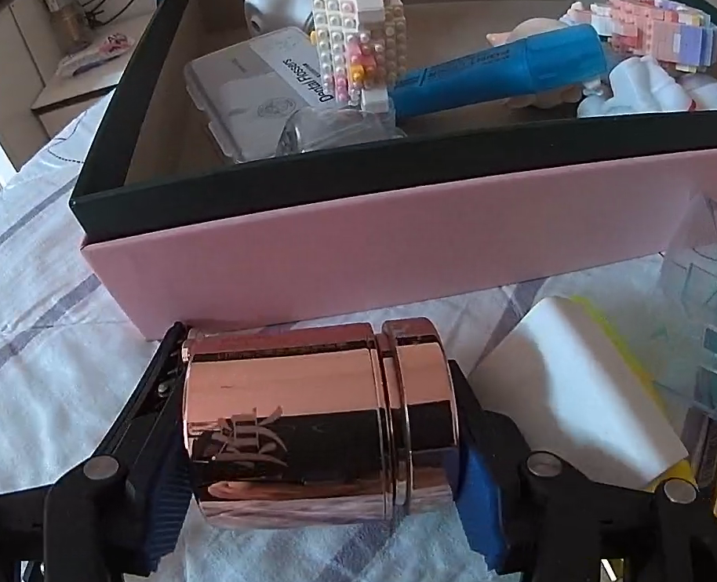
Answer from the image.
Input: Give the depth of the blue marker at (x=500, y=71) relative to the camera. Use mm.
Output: 158 millimeters
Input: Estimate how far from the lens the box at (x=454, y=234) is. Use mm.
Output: 124 millimeters
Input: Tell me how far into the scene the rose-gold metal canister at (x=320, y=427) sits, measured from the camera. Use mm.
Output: 87 millimeters
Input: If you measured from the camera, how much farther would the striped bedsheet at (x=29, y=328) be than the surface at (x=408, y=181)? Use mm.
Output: 35 millimeters
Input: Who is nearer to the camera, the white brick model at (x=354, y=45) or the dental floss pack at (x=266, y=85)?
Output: The white brick model
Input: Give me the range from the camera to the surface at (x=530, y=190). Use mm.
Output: 116 millimeters
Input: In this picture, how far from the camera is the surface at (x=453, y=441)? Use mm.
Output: 90 millimeters
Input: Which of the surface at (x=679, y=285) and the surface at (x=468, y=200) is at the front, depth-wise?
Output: The surface at (x=468, y=200)
